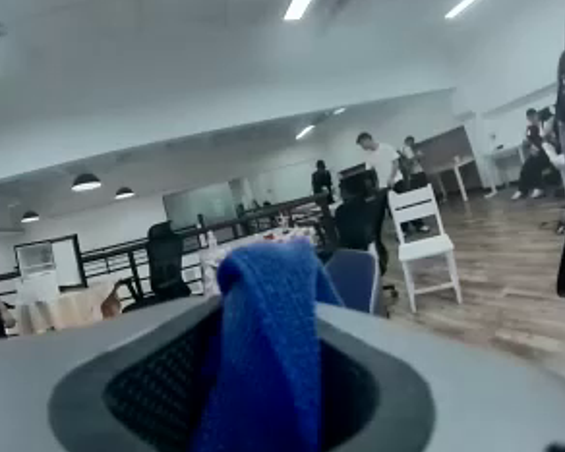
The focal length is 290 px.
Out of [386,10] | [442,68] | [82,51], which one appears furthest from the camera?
[442,68]

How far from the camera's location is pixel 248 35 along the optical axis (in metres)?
3.56

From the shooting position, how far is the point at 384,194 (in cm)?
215.1

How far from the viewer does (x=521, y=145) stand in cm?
390.5

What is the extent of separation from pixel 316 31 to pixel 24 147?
4.52 m

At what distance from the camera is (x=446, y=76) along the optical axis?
4742 mm

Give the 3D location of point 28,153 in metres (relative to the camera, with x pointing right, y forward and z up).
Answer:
(-3.092, 2.706, 0.726)

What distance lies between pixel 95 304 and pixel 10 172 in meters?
2.16

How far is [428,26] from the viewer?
4282 mm

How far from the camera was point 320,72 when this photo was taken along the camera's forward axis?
12.889ft

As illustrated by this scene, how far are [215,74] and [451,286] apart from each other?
3.58 m

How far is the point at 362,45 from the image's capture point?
4.18 m

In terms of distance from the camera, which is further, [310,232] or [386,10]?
[386,10]

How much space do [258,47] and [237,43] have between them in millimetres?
321

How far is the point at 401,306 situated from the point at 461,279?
599 millimetres

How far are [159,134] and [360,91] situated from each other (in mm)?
3068

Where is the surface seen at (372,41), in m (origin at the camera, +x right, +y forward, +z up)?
(1.628, 4.238, 3.076)

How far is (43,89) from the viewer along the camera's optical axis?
269.6 cm

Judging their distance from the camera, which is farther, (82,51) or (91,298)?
(82,51)

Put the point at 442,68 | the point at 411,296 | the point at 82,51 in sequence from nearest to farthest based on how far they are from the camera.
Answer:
the point at 411,296
the point at 82,51
the point at 442,68

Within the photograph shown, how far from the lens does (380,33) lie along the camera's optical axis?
4.29 metres

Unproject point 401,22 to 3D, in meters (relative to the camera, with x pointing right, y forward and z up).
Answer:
(2.159, 4.043, 3.377)

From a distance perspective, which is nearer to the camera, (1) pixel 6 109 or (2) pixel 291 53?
(1) pixel 6 109
